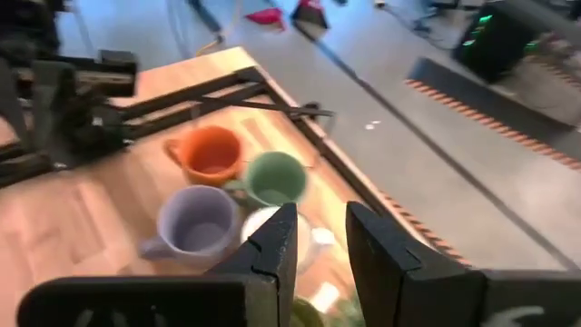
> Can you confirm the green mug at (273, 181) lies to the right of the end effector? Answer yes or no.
No
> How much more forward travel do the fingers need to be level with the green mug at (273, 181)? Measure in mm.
Around 316 mm forward.
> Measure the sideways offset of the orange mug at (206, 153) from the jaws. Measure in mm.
149 mm left, more or less.
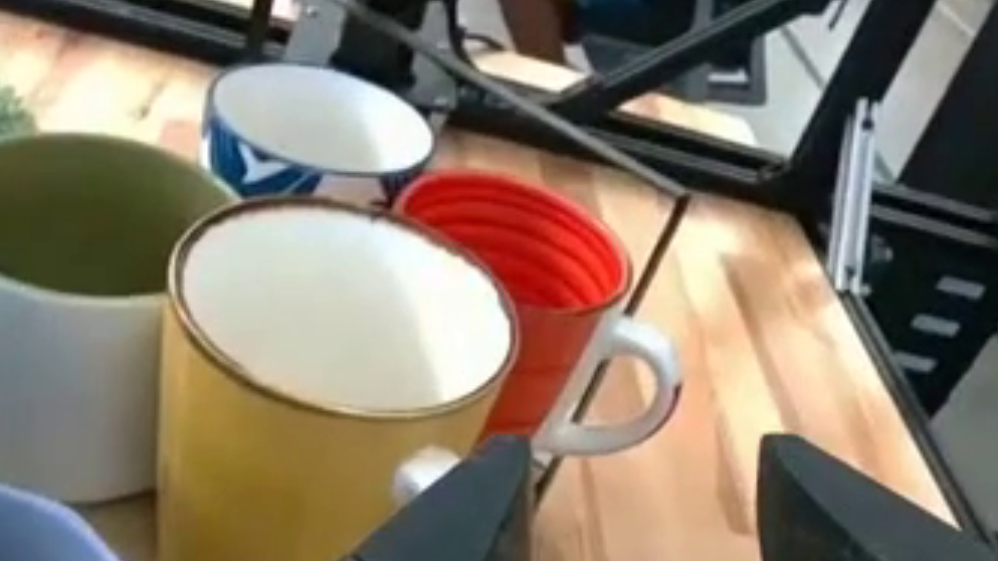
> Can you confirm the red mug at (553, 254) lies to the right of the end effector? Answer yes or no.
No
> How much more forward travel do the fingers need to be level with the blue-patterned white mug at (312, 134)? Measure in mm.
Around 263 mm forward.
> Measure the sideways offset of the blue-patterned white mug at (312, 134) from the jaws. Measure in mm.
106 mm left, more or less.
